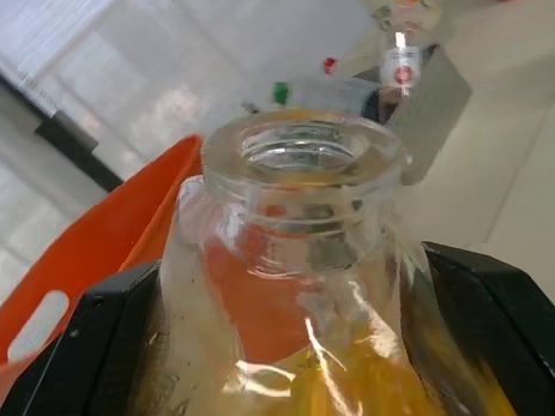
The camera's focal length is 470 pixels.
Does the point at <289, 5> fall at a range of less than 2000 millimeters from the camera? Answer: yes
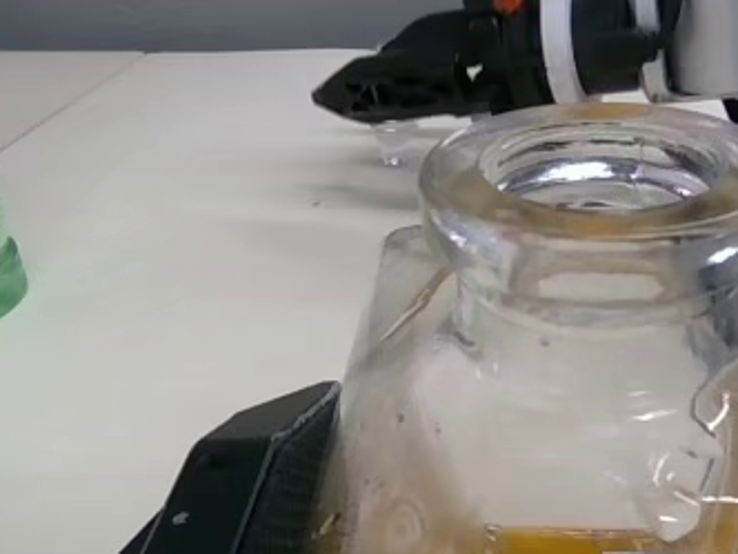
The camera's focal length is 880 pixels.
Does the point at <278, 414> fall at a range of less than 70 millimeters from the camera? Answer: no
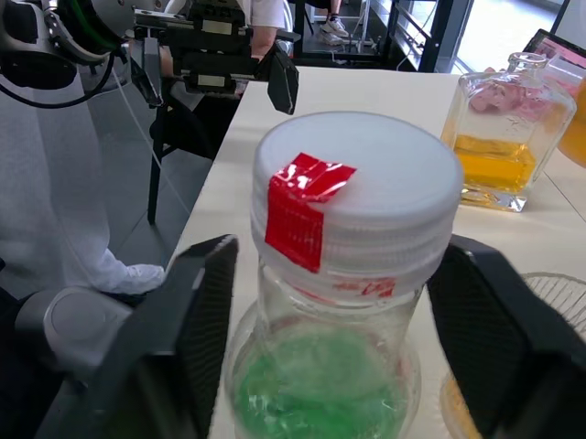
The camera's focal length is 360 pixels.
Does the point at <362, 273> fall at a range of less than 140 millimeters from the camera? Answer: yes
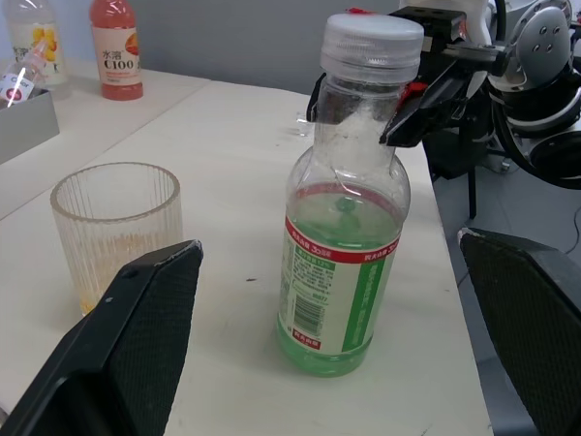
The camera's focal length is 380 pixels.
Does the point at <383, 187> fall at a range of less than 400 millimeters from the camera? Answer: yes
